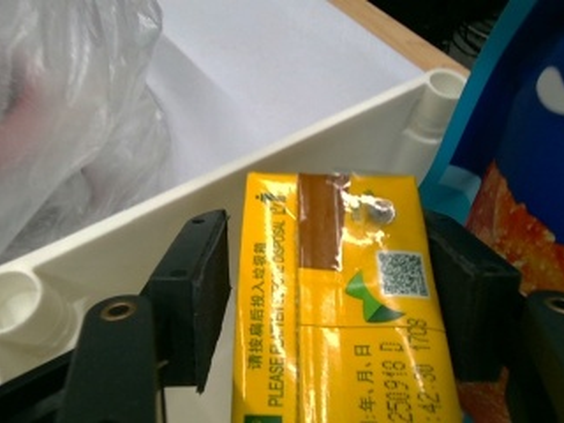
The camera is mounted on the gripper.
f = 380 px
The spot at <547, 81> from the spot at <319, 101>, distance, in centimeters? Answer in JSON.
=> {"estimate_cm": 19.8}
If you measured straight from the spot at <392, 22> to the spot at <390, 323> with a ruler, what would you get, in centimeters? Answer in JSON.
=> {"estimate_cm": 38.1}
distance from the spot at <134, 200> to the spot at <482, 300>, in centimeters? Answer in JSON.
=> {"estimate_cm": 17.3}
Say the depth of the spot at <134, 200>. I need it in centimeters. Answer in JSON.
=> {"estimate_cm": 19.8}
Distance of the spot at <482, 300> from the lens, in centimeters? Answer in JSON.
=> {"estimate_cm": 6.6}
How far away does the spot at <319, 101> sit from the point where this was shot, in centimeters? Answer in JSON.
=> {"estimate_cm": 27.2}
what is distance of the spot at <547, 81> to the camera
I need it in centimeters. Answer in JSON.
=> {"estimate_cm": 8.3}
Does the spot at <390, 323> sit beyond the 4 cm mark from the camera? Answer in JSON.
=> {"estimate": true}
